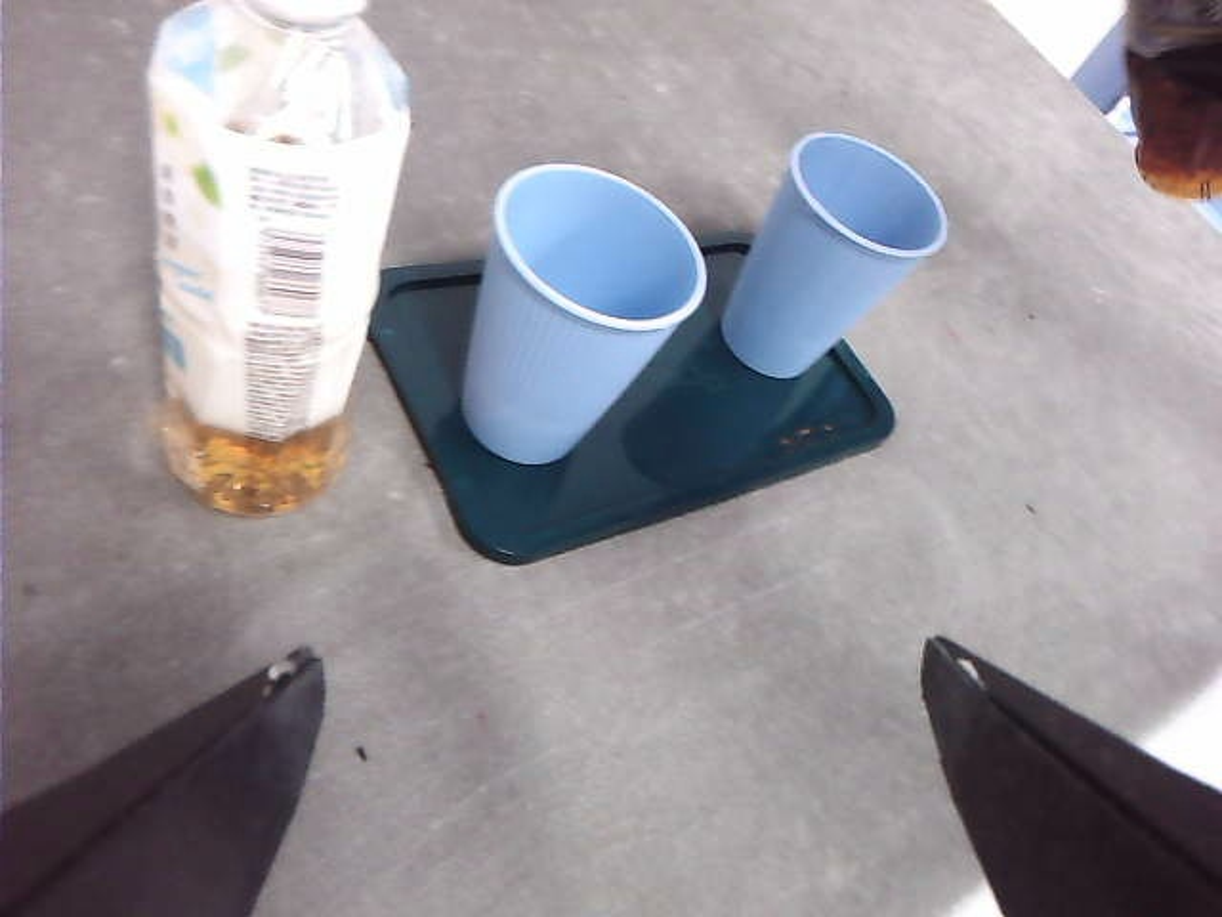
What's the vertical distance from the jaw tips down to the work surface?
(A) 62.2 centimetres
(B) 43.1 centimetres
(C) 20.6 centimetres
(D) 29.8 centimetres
(C) 20.6 centimetres
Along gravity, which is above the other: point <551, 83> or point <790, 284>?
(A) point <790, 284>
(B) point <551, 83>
(A) point <790, 284>
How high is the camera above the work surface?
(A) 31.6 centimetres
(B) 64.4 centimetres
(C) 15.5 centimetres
(A) 31.6 centimetres
